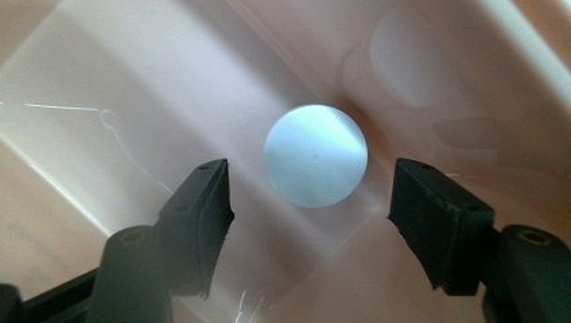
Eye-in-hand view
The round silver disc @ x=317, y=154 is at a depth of 11.2cm.
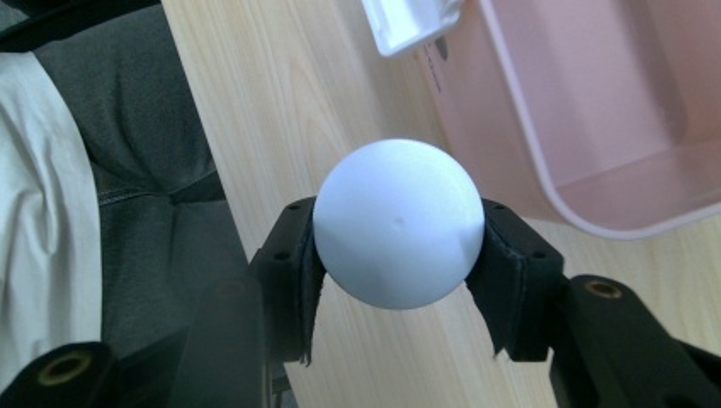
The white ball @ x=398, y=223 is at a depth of 8.1cm.
